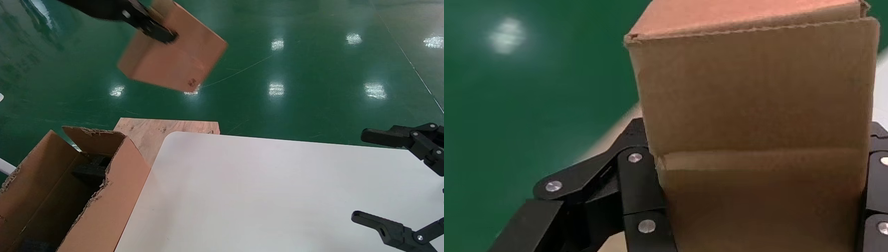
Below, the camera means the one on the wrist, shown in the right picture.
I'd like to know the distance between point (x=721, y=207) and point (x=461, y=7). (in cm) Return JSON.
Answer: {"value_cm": 46.2}
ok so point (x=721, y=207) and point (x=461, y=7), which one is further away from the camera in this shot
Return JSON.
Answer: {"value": "point (x=461, y=7)"}
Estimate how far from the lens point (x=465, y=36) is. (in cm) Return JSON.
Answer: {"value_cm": 49.1}
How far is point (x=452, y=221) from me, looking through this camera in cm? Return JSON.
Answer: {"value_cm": 52.9}
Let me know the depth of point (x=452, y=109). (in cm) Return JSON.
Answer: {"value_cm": 50.4}
